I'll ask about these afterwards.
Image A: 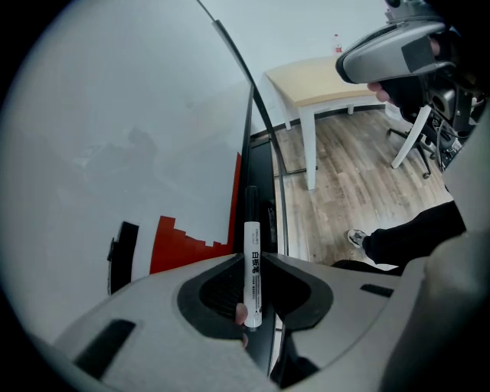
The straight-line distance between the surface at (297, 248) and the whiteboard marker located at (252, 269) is 85.4 centimetres.
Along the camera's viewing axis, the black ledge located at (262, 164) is 17.2 centimetres out.
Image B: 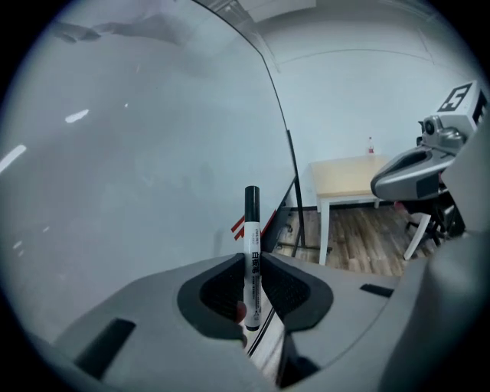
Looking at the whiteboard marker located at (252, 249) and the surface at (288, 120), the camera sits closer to the whiteboard marker located at (252, 249).
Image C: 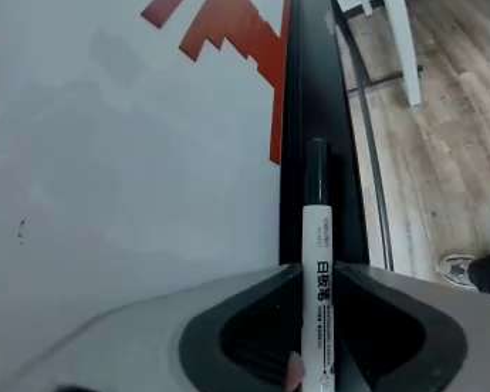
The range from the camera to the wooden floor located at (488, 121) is 49.2 centimetres.
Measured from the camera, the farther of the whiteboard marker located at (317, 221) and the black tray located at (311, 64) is the black tray.
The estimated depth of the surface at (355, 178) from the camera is 11.6 centimetres.
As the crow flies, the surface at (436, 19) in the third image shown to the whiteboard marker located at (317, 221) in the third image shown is 160.2 centimetres.
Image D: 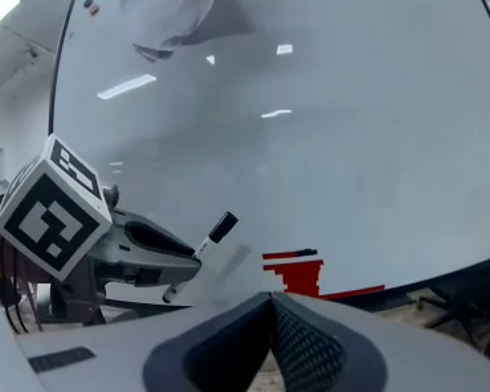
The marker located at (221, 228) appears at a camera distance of 23.6 centimetres.
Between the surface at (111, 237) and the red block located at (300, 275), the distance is 29.3 centimetres.
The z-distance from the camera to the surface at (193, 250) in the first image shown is 7.4 centimetres.
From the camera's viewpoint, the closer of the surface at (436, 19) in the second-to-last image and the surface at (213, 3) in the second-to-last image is the surface at (213, 3) in the second-to-last image.
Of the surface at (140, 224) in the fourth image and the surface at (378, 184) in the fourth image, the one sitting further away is the surface at (378, 184) in the fourth image.
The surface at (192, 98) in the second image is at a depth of 16.0 centimetres.
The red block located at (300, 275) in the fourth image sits 33.3 centimetres from the camera.
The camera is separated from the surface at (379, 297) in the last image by 30.9 centimetres.
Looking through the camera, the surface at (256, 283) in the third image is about 9.6 centimetres away.
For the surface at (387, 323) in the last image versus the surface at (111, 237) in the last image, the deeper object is the surface at (111, 237) in the last image.
